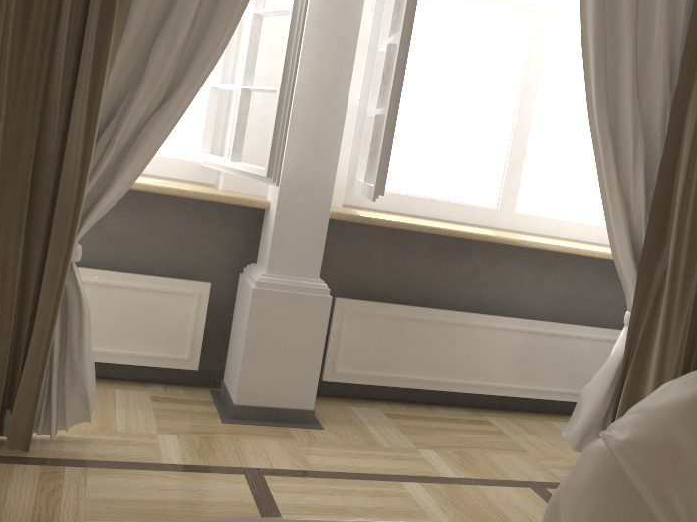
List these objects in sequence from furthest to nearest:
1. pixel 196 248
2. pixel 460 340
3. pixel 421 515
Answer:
pixel 460 340 → pixel 196 248 → pixel 421 515

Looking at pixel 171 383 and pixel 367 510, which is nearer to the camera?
pixel 367 510

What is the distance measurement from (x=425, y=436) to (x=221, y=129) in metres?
1.47

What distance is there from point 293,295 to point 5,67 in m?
1.25

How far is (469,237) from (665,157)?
83 centimetres

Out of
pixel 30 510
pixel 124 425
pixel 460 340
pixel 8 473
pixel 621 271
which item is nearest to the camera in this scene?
pixel 30 510

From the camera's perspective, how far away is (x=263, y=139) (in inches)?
139

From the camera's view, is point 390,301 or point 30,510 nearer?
point 30,510

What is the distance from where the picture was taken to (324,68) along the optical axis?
3.17m

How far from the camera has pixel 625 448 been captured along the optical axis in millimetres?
1057

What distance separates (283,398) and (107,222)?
3.14ft

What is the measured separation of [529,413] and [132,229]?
193cm

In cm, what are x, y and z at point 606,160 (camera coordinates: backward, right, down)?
(-315, 93, -36)

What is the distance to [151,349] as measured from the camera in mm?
3436

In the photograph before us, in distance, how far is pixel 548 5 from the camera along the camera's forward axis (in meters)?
3.87

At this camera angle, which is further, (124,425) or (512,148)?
(512,148)

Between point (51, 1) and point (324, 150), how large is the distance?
107 cm

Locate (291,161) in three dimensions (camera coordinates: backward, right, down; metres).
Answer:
(-3.20, -0.21, -0.36)

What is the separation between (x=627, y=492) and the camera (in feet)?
3.36

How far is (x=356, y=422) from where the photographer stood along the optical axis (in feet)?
11.4

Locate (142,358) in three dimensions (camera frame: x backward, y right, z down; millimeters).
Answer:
(-3431, -789, 375)

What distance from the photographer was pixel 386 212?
3840mm

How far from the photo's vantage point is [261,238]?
3.41 metres
